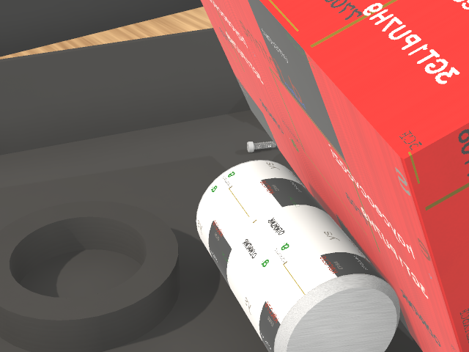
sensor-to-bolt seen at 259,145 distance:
61 cm
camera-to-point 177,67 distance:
63 cm
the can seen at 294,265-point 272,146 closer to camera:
the can seen at 294,265
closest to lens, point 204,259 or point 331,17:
point 331,17
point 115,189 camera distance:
57 cm
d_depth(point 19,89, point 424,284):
28 cm
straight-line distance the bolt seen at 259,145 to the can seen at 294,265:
23 cm
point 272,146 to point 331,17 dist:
31 cm
